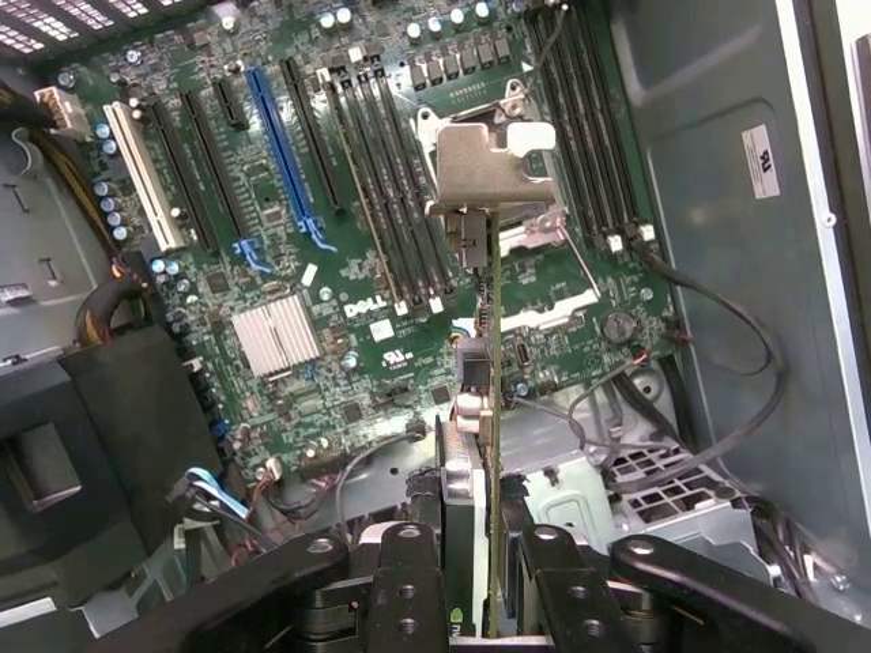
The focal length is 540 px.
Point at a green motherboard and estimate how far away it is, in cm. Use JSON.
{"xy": [342, 245], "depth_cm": 33.3}
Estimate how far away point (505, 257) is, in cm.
33.9
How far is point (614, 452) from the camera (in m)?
0.373
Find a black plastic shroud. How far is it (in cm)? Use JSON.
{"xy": [110, 423], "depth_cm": 24.0}
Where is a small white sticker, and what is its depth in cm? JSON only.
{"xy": [762, 162], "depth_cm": 22.7}
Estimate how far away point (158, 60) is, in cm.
30.9
